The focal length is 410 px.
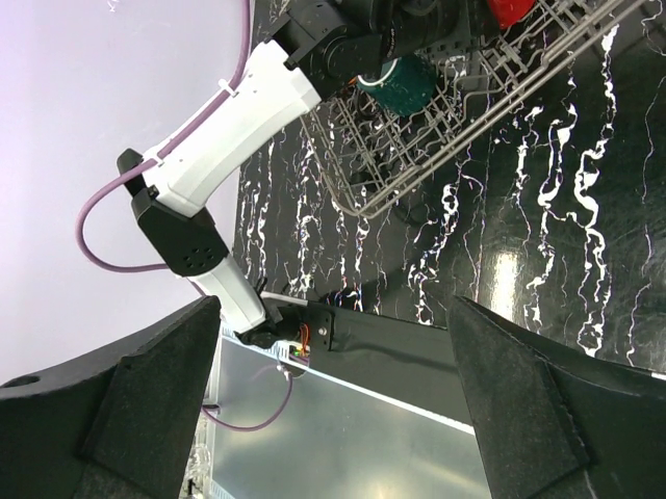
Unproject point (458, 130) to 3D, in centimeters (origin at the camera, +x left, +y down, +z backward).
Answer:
(-17.0, -17.3, -56.9)

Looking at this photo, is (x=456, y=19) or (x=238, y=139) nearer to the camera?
(x=238, y=139)

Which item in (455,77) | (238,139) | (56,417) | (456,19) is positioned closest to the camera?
(56,417)

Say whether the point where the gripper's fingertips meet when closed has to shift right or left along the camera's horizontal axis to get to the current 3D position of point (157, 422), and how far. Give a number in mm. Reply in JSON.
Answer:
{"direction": "left", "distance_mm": 42}

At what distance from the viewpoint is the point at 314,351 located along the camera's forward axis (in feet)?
2.428

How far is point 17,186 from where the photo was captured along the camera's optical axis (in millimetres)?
700

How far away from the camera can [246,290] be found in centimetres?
60.6

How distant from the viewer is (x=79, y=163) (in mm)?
767

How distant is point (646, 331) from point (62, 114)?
948 millimetres

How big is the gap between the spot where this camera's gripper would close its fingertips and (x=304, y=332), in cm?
62.1

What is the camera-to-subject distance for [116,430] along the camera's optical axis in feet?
0.266

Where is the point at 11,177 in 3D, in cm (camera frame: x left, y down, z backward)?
(56.1, -13.2, -69.5)

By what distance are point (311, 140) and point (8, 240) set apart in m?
0.560

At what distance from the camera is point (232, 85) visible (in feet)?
1.236

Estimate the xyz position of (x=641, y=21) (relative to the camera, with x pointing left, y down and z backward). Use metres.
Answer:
(-0.326, -0.249, -0.432)

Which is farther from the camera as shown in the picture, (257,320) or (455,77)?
(257,320)

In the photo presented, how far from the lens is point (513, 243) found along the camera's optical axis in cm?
51.3

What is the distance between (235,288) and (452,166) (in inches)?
13.93

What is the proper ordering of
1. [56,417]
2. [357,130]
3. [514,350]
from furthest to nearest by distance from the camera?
[357,130] > [514,350] > [56,417]

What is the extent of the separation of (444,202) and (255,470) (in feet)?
2.198

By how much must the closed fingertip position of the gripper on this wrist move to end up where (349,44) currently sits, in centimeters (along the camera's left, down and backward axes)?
(-1.2, -20.2, -20.3)

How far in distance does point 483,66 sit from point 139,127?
26.55 inches

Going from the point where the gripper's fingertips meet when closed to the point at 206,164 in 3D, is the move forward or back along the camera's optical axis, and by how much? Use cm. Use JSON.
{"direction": "forward", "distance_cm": 24.1}

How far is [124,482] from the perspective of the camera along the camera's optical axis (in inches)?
3.32

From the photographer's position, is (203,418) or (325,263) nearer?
(325,263)

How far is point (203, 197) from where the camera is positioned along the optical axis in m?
0.412

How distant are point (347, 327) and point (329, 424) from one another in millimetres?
176
